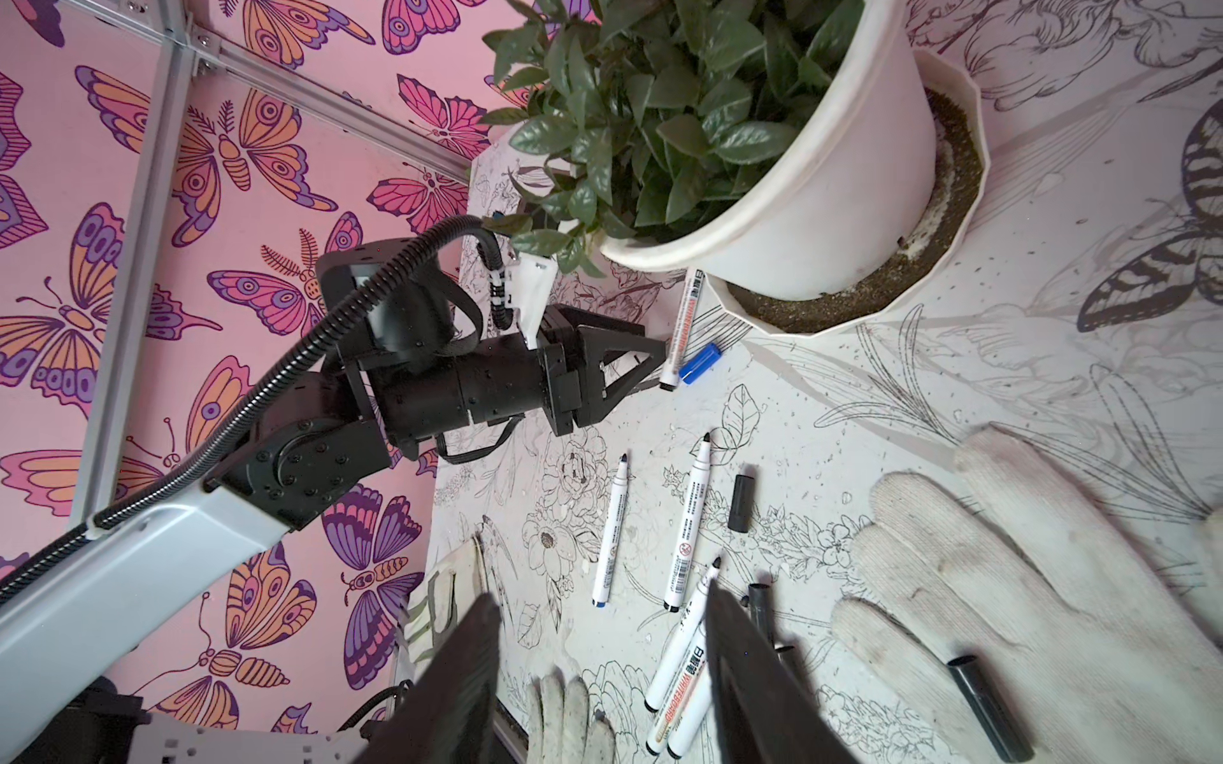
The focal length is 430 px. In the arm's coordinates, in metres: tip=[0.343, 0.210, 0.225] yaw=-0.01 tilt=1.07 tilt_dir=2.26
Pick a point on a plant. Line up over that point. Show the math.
Plant: pixel (677, 93)
Where the gripper would land: (896, 546)
Offset right in the image ≈ 0.005 m (measured in the arm's xy plane; from this camera angle, the point appears left of the landing spot)
Offset up in the image ≈ 0.152 m
Image right, in the arm's axes = (cos(yaw), sin(yaw)) = (cos(-0.01), sin(-0.01)) = (1.000, -0.010)
Image up, in the arm's axes = (-sin(yaw), cos(yaw)) = (0.010, 1.000)
Move = offset right × image right + offset up × image up = 0.005 × (1.000, -0.010) + 0.152 × (0.010, 1.000) = (0.007, 0.152) m
Goal = tip + move = (0.343, 0.210) + (0.007, 0.152) = (0.350, 0.362) m
Length of the move = √(0.007² + 0.152²) = 0.152 m
Lined up before moving (within 0.02 m)? 0.152 ≥ 0.02, so no
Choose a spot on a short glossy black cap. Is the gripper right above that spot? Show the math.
Short glossy black cap: pixel (1000, 725)
Where the gripper would land: (896, 546)
Offset right in the image ≈ 0.030 m
Offset up in the image ≈ -0.064 m
Image right, in the arm's axes = (cos(yaw), sin(yaw)) = (cos(-0.01), sin(-0.01)) = (1.000, -0.010)
Image up, in the arm's axes = (-sin(yaw), cos(yaw)) = (0.010, 1.000)
Move = offset right × image right + offset up × image up = 0.030 × (1.000, -0.010) + (-0.064) × (0.010, 1.000) = (0.029, -0.064) m
Goal = tip + move = (0.343, 0.210) + (0.029, -0.064) = (0.372, 0.146) m
Length of the move = √(0.029² + (-0.064)²) = 0.070 m
Lined up (within 0.02 m)? 0.070 ≥ 0.02, so no
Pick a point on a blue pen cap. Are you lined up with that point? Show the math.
Blue pen cap: pixel (711, 354)
Where the gripper would land: (896, 546)
Offset right in the image ≈ -0.097 m
Offset up in the image ≈ 0.120 m
Image right, in the arm's axes = (cos(yaw), sin(yaw)) = (cos(-0.01), sin(-0.01)) = (1.000, -0.010)
Image up, in the arm's axes = (-sin(yaw), cos(yaw)) = (0.010, 1.000)
Move = offset right × image right + offset up × image up = -0.097 × (1.000, -0.010) + 0.120 × (0.010, 1.000) = (-0.096, 0.121) m
Goal = tip + move = (0.343, 0.210) + (-0.096, 0.121) = (0.247, 0.331) m
Length of the move = √((-0.096)² + 0.121²) = 0.154 m
Lined up (within 0.02 m)? 0.154 ≥ 0.02, so no
